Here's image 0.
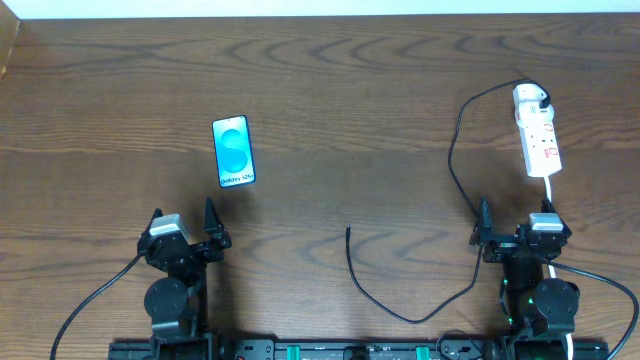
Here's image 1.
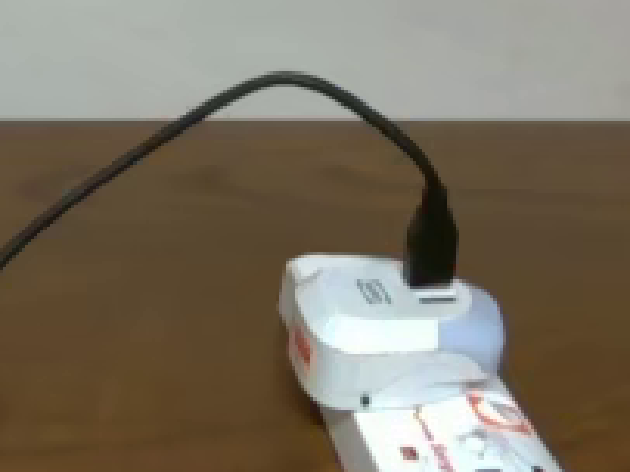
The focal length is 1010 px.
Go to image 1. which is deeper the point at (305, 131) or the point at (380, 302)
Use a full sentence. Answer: Given the point at (305, 131) and the point at (380, 302), the farther one from the lens is the point at (305, 131).
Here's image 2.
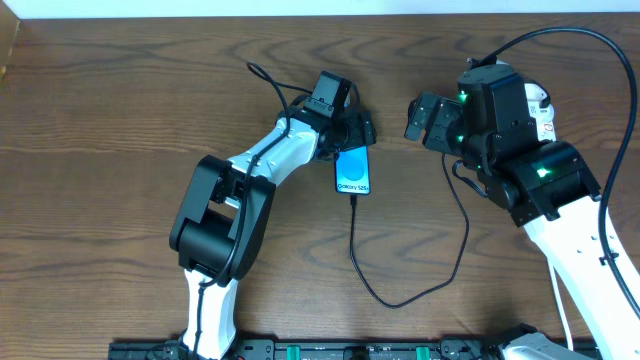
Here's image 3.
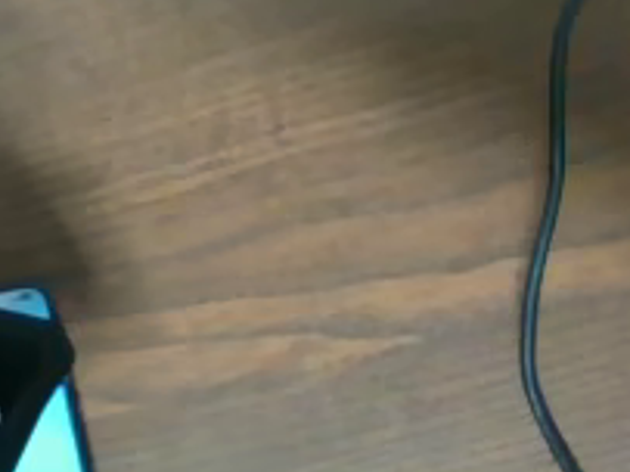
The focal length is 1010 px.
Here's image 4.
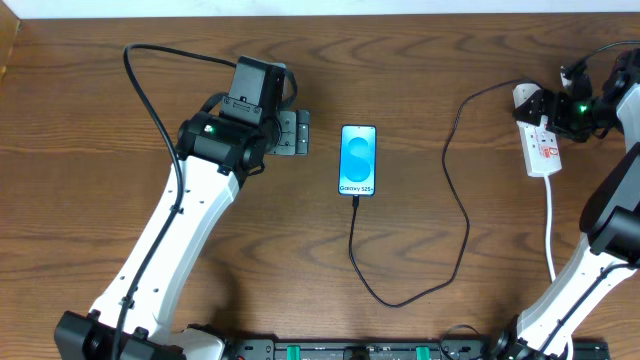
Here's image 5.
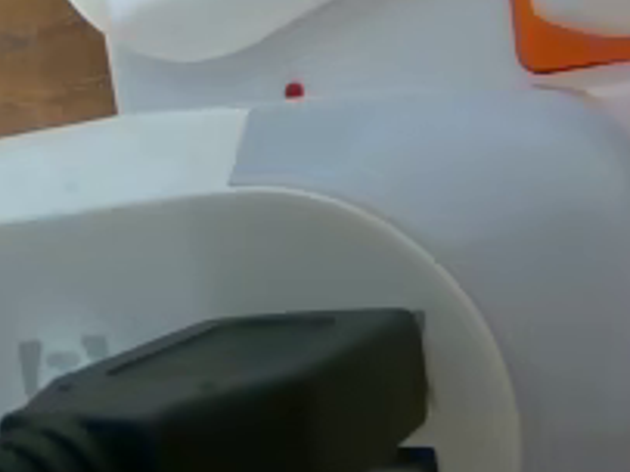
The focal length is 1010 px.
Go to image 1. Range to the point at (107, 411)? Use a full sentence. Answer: The distance between the lens and the point at (107, 411) is 368 millimeters.
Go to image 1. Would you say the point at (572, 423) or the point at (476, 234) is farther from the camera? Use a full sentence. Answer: Of the point at (572, 423) and the point at (476, 234), the more distant from the viewpoint is the point at (476, 234).
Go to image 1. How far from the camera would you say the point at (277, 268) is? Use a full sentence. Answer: The camera is separated from the point at (277, 268) by 474 millimeters.
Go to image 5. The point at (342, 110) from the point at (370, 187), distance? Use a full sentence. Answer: The point at (342, 110) and the point at (370, 187) are 9 millimeters apart.
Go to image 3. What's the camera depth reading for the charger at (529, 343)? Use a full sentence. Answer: Seen from the camera, the charger at (529, 343) lies at a depth of 362 millimeters.
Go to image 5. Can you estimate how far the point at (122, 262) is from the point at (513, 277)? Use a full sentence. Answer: The 3D distance between the point at (513, 277) and the point at (122, 262) comes to 29 millimeters.
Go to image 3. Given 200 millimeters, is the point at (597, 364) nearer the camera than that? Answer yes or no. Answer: No
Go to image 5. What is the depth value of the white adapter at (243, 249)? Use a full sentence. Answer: The distance from the camera to the white adapter at (243, 249) is 76 millimeters.
